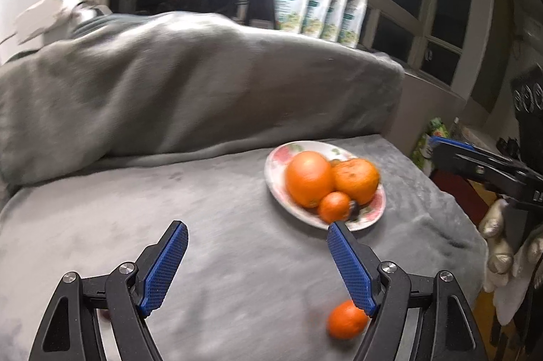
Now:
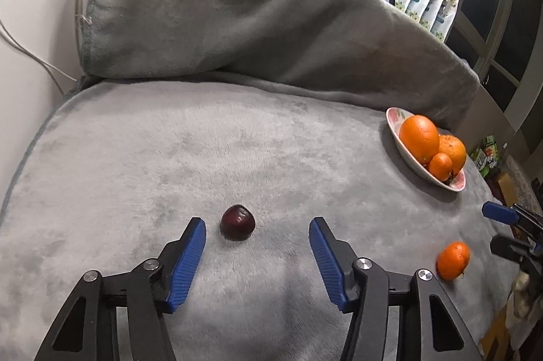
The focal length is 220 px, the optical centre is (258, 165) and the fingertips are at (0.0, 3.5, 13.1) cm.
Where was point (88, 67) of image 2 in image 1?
[7, 181]
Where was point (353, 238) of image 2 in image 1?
[209, 316]
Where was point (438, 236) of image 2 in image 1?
[335, 290]
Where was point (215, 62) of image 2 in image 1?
[94, 154]
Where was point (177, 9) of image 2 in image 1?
[51, 117]
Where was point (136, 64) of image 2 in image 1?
[40, 169]
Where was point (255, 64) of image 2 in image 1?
[133, 142]
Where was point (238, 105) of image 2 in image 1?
[114, 196]
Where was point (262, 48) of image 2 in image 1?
[128, 131]
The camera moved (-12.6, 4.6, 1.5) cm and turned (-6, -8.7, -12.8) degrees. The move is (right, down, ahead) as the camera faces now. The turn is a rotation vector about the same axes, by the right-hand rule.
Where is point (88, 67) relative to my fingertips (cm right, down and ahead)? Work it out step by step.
Same point in image 1: (7, 181)
Lens distortion: too large to triangulate
Estimated depth ~ 19.2 cm
Right of the camera ~ -21.1 cm
Down from the camera ~ -12.2 cm
Offset = (right, down, depth) - fingertips = (-21.1, -12.2, 19.2) - (0.0, 3.5, 13.1) = (-21.1, -15.7, 6.1) cm
Between the fingers? no
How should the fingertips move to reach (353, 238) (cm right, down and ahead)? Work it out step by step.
Same point in image 1: (209, 316)
Lens distortion: too large to triangulate
Estimated depth ~ 16.5 cm
Right of the camera ~ 8.1 cm
Down from the camera ~ 6.2 cm
Offset = (right, down, depth) - fingertips = (8.1, 6.2, 16.5) - (0.0, 3.5, 13.1) = (8.1, 2.7, 3.4) cm
Between the fingers? no
